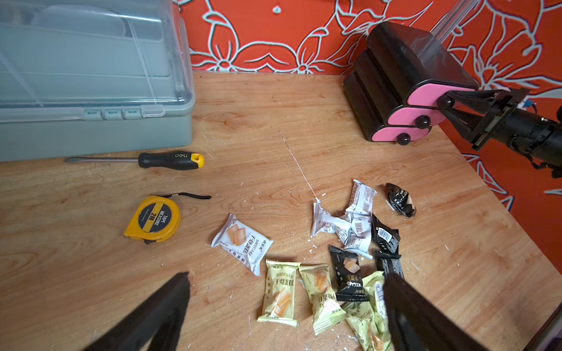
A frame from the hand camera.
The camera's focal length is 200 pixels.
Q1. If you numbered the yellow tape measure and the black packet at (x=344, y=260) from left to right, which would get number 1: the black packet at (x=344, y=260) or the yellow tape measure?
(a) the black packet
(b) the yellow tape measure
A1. b

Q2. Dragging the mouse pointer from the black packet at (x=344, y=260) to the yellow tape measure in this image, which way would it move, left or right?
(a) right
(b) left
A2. b

